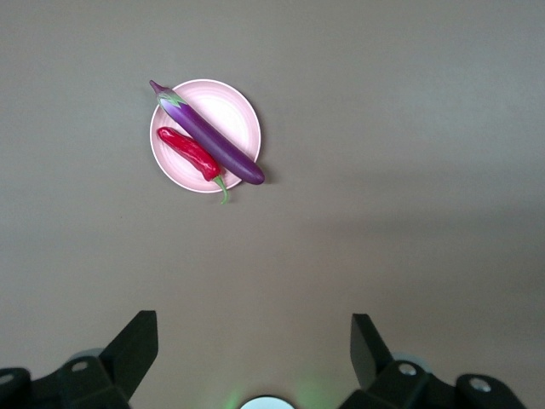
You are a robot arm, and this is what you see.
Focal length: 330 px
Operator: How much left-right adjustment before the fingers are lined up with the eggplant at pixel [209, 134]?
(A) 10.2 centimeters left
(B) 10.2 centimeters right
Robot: A
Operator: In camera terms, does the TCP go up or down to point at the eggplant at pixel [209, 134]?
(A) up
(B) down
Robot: A
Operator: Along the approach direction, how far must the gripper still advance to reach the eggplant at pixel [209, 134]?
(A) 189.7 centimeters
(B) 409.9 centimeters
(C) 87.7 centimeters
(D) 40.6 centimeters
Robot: D
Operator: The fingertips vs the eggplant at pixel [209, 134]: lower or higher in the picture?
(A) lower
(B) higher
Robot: A
